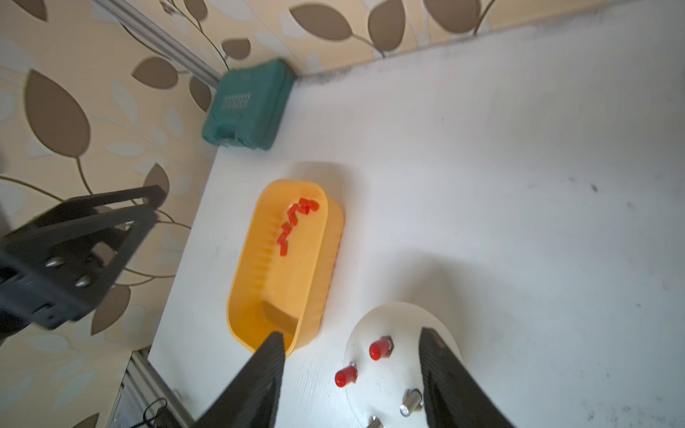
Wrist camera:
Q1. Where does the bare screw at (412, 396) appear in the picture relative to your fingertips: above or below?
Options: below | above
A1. below

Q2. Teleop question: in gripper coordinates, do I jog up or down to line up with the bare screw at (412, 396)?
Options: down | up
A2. down

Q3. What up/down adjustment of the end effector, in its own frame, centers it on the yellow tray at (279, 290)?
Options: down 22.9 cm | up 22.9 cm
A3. down 22.9 cm

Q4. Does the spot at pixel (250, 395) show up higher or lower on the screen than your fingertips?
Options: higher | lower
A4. lower

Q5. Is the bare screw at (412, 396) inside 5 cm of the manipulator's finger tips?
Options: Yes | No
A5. No

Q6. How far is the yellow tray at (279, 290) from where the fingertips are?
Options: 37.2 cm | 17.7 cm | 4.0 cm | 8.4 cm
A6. 37.2 cm

